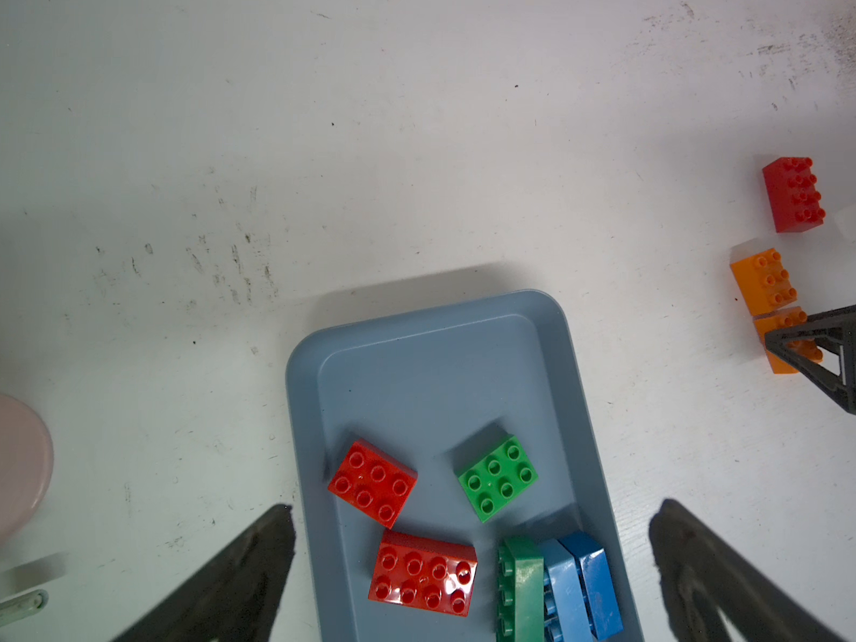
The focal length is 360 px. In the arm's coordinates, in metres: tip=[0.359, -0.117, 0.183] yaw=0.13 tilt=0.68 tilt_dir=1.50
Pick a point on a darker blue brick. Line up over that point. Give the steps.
Darker blue brick: at (594, 583)
Spot straight below the gripper: (438, 437)
Offset right in the image ≈ 0.100 m
Offset up in the image ≈ -0.084 m
Image right, in the arm's axes = (cos(yaw), sin(yaw)) = (cos(0.13), sin(0.13)) = (0.992, 0.130)
Image up, in the arm's axes = (-sin(yaw), cos(yaw)) = (-0.130, 0.992)
Move = offset right × image right + offset up × image up = 0.100 × (0.992, 0.130) + (-0.084) × (-0.130, 0.992) = (0.110, -0.070) m
New position = tip + move = (0.359, -0.117) + (0.110, -0.070) = (0.469, -0.187) m
Distance to move = √(0.110² + (-0.070)²) = 0.130 m
Already lined up (within 0.02 m)? 0.130 ≥ 0.02, so no
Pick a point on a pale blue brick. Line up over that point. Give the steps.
Pale blue brick: at (558, 589)
Spot straight below the gripper: (438, 437)
Offset right in the image ≈ 0.076 m
Offset up in the image ≈ -0.085 m
Image right, in the arm's axes = (cos(yaw), sin(yaw)) = (cos(0.13), sin(0.13)) = (0.992, 0.130)
Image up, in the arm's axes = (-sin(yaw), cos(yaw)) = (-0.130, 0.992)
Move = offset right × image right + offset up × image up = 0.076 × (0.992, 0.130) + (-0.085) × (-0.130, 0.992) = (0.086, -0.074) m
New position = tip + move = (0.359, -0.117) + (0.086, -0.074) = (0.445, -0.191) m
Distance to move = √(0.086² + (-0.074)²) = 0.113 m
Already lined up (within 0.02 m)? 0.113 ≥ 0.02, so no
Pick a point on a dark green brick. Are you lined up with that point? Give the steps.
Dark green brick: at (521, 589)
Spot straight below the gripper: (438, 437)
Offset right in the image ≈ 0.051 m
Offset up in the image ≈ -0.082 m
Image right, in the arm's axes = (cos(yaw), sin(yaw)) = (cos(0.13), sin(0.13)) = (0.992, 0.130)
Image up, in the arm's axes = (-sin(yaw), cos(yaw)) = (-0.130, 0.992)
Move = offset right × image right + offset up × image up = 0.051 × (0.992, 0.130) + (-0.082) × (-0.130, 0.992) = (0.061, -0.075) m
New position = tip + move = (0.359, -0.117) + (0.061, -0.075) = (0.420, -0.192) m
Distance to move = √(0.061² + (-0.075)²) = 0.097 m
Lined up (within 0.02 m)? 0.097 ≥ 0.02, so no
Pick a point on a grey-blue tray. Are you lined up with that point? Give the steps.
Grey-blue tray: at (430, 355)
Spot straight below the gripper: (438, 437)
Offset right in the image ≈ -0.007 m
Offset up in the image ≈ 0.055 m
Image right, in the arm's axes = (cos(yaw), sin(yaw)) = (cos(0.13), sin(0.13)) = (0.992, 0.130)
Image up, in the arm's axes = (-sin(yaw), cos(yaw)) = (-0.130, 0.992)
Move = offset right × image right + offset up × image up = -0.007 × (0.992, 0.130) + 0.055 × (-0.130, 0.992) = (-0.014, 0.054) m
New position = tip + move = (0.359, -0.117) + (-0.014, 0.054) = (0.345, -0.063) m
Distance to move = √((-0.014)² + 0.054²) = 0.056 m
Lined up (within 0.02 m)? 0.056 ≥ 0.02, so no
